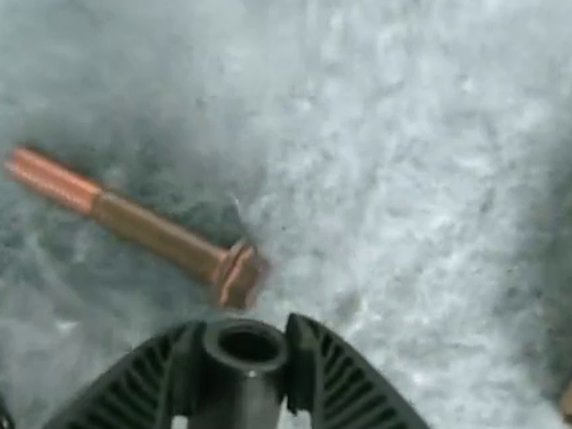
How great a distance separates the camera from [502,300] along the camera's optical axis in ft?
0.499

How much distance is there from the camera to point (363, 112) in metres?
0.158

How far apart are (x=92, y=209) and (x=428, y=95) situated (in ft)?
0.301

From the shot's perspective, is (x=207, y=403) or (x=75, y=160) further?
(x=75, y=160)

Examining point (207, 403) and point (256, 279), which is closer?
point (207, 403)

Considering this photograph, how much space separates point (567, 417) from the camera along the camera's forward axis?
0.147 meters

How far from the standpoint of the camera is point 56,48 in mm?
162

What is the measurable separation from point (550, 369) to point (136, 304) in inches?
4.17

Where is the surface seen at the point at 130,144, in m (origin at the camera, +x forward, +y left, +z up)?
(0.160, 0.042, 0.019)

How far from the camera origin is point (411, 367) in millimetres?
152

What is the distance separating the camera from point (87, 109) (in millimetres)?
161

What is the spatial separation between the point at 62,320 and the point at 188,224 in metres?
0.042

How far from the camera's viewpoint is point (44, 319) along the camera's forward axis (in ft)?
0.516

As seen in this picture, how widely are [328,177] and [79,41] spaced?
3.01 inches

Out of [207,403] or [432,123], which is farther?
[432,123]

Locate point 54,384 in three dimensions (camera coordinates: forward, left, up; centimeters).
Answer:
(15.6, 6.1, -4.4)

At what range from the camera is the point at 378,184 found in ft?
0.512

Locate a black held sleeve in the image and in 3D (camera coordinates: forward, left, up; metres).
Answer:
(232, 417), at (0.113, 0.010, -0.038)
